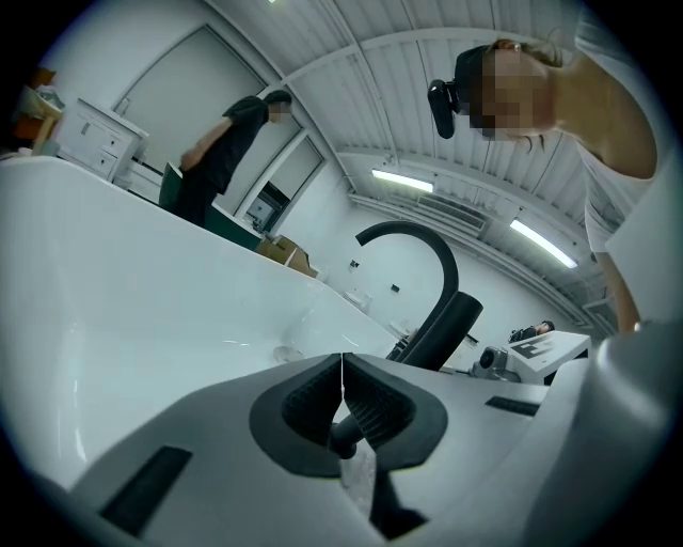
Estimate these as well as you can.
Question: What is the direct line distance between point [216, 345] and point [438, 252]? (in centimetres)
Answer: Around 89.9 cm.

Question: I'm trying to tell which is farther from the camera, point [248, 282] or point [401, 133].
Answer: Point [401, 133].

Question: How far does point [299, 327] sit from point [245, 169]? (in centimetres)
Answer: Around 274.6 cm.

Question: How far away does point [245, 169] sit from the point where this was shot? (in centimetres)
Answer: Around 220.9 cm.

Question: What distance separates point [400, 259] from the camera? (in centimetres)
Answer: Around 334.9 cm.

